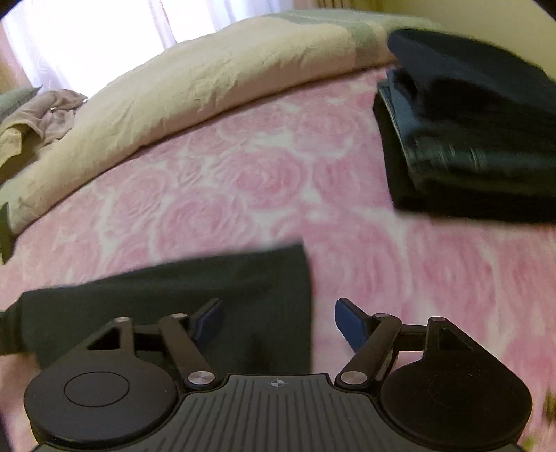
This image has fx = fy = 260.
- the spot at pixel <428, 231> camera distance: 0.232 m
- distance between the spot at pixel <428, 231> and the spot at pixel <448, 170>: 0.066 m
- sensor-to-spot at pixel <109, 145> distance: 0.450 m
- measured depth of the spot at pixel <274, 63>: 0.447 m
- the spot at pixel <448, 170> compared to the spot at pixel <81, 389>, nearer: The spot at pixel <81, 389>
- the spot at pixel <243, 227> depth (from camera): 0.292 m
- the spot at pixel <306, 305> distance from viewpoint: 0.217 m
